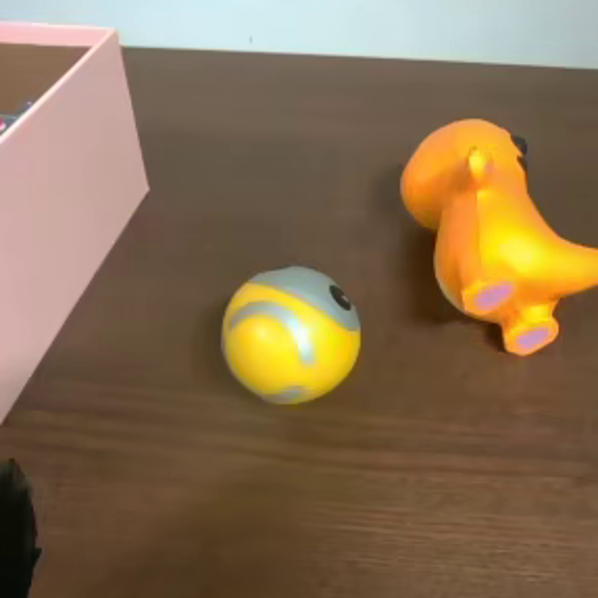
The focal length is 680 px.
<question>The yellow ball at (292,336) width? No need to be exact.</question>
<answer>6cm</answer>
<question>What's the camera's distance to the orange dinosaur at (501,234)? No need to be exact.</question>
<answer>30cm</answer>
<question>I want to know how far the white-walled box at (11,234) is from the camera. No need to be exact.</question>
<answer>28cm</answer>
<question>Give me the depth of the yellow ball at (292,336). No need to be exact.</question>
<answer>26cm</answer>
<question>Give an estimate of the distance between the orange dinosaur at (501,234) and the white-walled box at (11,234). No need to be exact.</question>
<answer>21cm</answer>
